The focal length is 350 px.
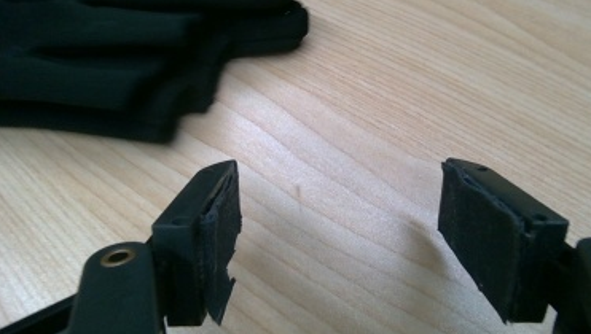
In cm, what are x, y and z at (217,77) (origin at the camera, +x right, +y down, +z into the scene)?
(-3.4, -3.9, 15.1)

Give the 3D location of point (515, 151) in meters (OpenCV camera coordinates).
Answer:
(0.082, -0.006, 0.125)

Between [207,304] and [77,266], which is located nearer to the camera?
[207,304]

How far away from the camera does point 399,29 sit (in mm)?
160

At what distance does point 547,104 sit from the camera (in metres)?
0.14

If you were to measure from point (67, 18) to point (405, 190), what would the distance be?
0.16m

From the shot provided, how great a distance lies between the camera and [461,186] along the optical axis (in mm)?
82

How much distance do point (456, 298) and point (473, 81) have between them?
0.09m

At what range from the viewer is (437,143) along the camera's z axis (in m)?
0.13

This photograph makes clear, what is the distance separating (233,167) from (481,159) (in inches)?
3.58

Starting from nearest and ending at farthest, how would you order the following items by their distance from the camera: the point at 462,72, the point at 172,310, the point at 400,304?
the point at 172,310 < the point at 400,304 < the point at 462,72

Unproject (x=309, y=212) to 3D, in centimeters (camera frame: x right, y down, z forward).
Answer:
(0.5, 1.5, 11.9)

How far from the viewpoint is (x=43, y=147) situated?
13.8 centimetres

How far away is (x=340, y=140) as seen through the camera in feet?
0.43

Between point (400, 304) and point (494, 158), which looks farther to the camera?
point (494, 158)

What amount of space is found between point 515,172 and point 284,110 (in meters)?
0.09

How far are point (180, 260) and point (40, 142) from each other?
111mm

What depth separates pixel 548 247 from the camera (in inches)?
2.40

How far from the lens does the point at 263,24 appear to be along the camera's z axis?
15.2 centimetres

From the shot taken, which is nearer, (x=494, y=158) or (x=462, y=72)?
(x=494, y=158)

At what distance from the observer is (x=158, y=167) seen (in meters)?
0.13

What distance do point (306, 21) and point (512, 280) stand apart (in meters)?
0.13

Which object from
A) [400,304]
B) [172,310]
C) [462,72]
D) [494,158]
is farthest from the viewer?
[462,72]
